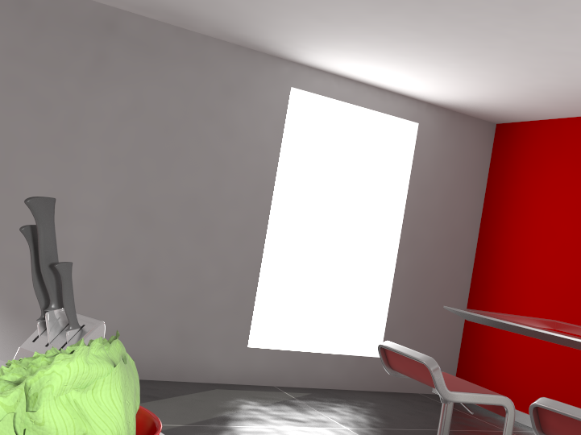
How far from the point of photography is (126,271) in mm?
5181

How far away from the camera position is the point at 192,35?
5319 millimetres

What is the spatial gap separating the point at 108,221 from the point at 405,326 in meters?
2.82

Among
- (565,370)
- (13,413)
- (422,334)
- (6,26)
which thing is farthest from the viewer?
(422,334)

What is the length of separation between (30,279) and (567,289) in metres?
4.09

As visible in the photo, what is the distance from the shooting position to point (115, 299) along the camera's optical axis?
16.9 feet

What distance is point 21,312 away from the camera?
4862 millimetres

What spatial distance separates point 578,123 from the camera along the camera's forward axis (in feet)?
19.4

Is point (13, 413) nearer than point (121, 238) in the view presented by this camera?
Yes

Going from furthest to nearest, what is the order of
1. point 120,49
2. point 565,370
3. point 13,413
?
point 565,370, point 120,49, point 13,413

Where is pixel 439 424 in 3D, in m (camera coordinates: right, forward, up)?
(0.60, 2.87, -0.84)

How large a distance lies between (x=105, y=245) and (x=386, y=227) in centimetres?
260

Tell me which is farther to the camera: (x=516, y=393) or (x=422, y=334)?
(x=422, y=334)

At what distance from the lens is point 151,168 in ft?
17.2

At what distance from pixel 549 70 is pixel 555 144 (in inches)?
57.9

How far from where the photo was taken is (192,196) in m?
5.38

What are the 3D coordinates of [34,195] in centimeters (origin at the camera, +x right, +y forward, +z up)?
(-173, 486, 15)

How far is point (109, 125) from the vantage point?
507 cm

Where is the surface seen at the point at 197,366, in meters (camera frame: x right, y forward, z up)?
(-0.71, 5.47, -1.14)

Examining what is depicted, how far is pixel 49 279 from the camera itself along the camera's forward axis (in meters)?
0.91

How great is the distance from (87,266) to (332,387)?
232cm

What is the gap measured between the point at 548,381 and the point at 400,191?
6.64 ft

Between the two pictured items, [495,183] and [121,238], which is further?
[495,183]
